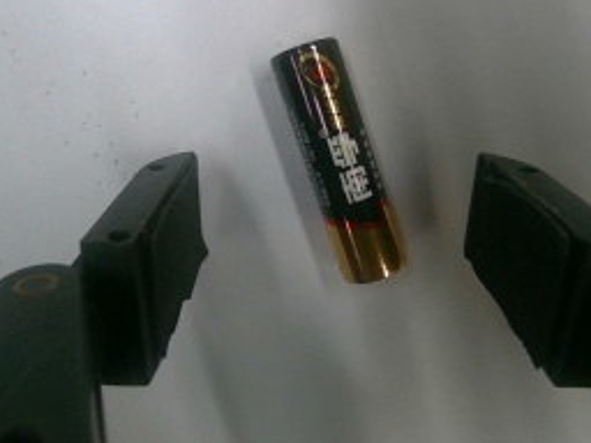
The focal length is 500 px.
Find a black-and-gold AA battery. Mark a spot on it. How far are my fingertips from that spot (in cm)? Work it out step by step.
Where the fingertips would meet: at (334, 206), depth ~ 11.2 cm
Black-and-gold AA battery: at (310, 68), depth ~ 9.4 cm
Forward = object depth - fingertip depth = 9.4 - 11.2 = -1.8 cm
Right of the fingertips ~ -0.6 cm
Down from the fingertips ~ -2.7 cm
Straight-line distance = sqrt(forward**2 + right**2 + down**2) = sqrt((-1.8)**2 + (-0.6)**2 + (-2.7)**2) = 3.3 cm
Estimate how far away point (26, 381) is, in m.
0.050
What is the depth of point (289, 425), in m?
0.119
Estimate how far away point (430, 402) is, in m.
0.122
